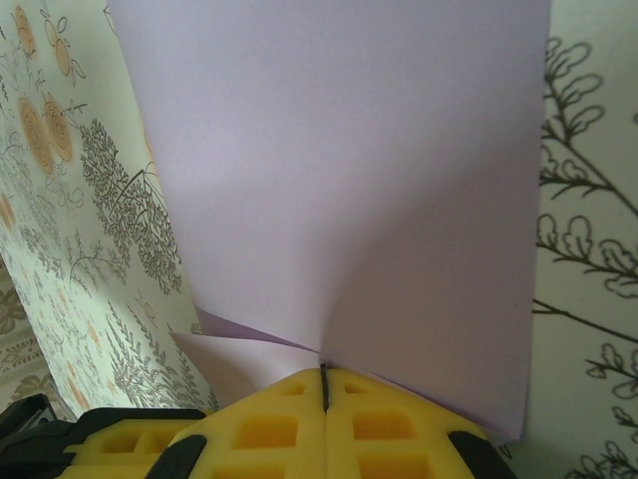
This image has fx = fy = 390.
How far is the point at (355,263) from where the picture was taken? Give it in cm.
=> About 7.5 cm.
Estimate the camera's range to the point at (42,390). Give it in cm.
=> About 56.8 cm.
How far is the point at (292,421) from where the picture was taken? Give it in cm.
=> About 6.9 cm.
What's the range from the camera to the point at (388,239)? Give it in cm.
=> About 6.8 cm.
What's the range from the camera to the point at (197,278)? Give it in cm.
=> About 12.3 cm.
